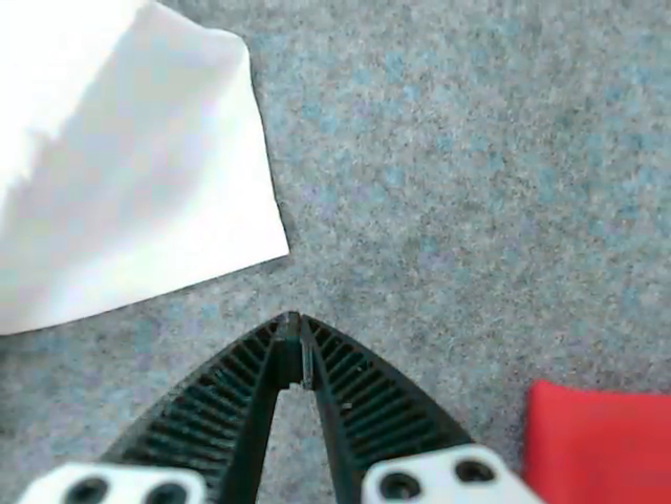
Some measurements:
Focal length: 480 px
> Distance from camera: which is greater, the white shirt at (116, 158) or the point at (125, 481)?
The white shirt at (116, 158), it's more distant.
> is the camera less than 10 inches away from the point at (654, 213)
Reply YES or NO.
YES.
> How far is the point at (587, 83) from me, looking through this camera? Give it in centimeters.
About 14.9 centimeters.
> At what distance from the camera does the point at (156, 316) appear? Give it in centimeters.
I'd say 14.4 centimeters.
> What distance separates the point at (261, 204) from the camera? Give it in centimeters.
About 14.2 centimeters from the camera.
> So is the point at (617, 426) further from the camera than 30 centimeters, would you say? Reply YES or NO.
NO.
